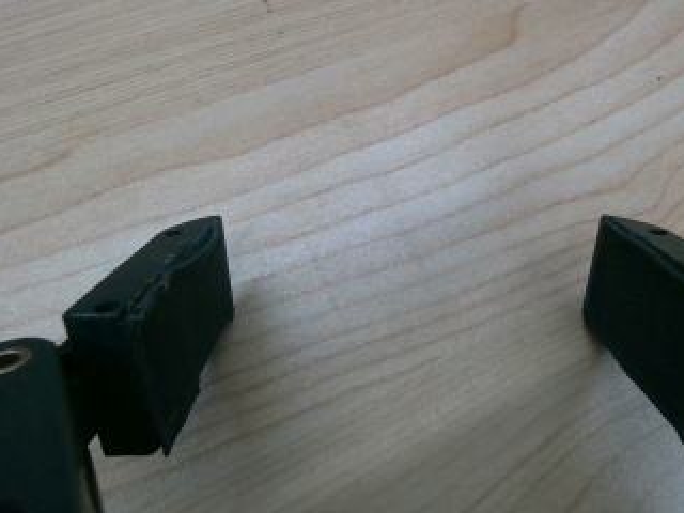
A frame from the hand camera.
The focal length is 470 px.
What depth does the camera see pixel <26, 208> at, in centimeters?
12.1 centimeters.
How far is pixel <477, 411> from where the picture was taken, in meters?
0.094 meters.
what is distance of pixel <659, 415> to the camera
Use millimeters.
91 millimeters.
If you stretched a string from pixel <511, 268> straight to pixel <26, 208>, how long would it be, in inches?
4.7 inches.
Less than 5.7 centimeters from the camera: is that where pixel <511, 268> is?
No.
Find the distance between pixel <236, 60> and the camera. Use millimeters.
138 millimeters.
